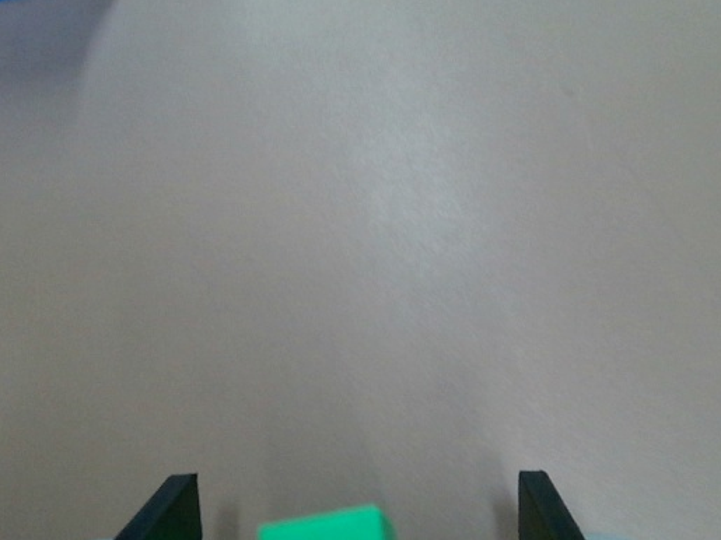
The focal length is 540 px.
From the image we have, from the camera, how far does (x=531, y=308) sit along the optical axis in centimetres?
21.0

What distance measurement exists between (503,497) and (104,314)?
185mm

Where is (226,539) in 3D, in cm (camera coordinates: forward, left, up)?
(18.4, 4.6, -9.2)

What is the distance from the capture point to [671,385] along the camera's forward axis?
18.3 centimetres

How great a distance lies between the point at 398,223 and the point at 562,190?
0.075m

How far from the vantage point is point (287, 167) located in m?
0.278

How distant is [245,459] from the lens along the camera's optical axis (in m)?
0.198

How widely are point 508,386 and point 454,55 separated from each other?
19.6 cm

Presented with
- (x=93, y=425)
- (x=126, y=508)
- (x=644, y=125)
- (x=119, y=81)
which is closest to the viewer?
(x=126, y=508)

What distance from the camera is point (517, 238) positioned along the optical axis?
9.01 inches

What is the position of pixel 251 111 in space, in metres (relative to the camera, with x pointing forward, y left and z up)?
(0.307, 0.060, 0.088)

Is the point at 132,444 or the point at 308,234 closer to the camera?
the point at 132,444

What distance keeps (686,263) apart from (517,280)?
0.221 feet

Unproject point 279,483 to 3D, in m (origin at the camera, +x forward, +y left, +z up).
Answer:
(0.191, 0.029, -0.076)

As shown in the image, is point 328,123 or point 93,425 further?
point 328,123

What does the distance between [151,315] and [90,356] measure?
30 millimetres

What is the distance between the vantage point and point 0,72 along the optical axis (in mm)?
375

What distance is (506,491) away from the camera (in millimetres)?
175

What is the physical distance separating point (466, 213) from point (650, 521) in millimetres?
138

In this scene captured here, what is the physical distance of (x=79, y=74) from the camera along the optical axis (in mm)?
357

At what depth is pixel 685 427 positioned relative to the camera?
17.5 cm

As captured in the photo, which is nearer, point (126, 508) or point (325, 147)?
point (126, 508)

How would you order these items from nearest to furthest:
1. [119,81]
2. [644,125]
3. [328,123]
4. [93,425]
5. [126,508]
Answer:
1. [126,508]
2. [93,425]
3. [644,125]
4. [328,123]
5. [119,81]
